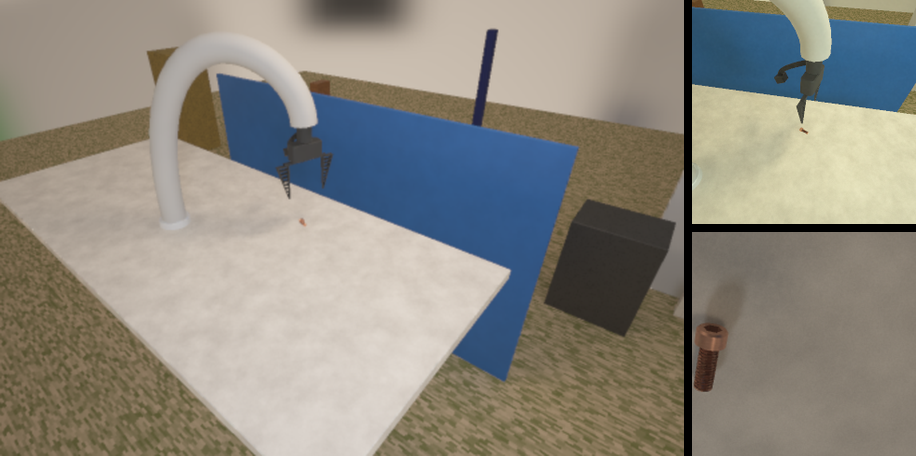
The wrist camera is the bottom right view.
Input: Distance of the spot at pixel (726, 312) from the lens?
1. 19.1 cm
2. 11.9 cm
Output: 1
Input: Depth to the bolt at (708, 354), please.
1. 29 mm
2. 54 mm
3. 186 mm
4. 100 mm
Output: 3
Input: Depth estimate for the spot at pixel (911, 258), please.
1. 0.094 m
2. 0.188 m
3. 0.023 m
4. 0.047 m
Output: 2
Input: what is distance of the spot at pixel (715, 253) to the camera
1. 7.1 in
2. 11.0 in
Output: 1
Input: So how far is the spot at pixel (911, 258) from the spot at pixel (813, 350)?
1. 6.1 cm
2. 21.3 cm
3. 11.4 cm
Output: 1
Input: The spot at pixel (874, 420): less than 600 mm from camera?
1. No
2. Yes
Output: 2
